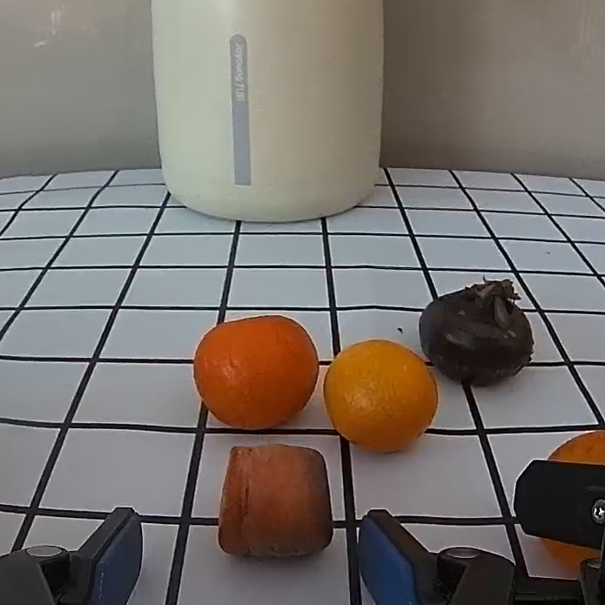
### In terms of the image's left and right, which way does the dark round fruit at column 475, row 332 go to reach the cream jug?
Left.

### Tell me the move, in the camera's own directions (left/right, up/down, forward/back), that brings the carrot chunk at column 275, row 501 to where the dark round fruit at column 475, row 332 is. Answer in centimetres. A rough figure will do.
Right by 7 cm, up by 4 cm, forward by 7 cm.

### Is the carrot chunk under 1 cm wide? Reply YES or NO.
NO.

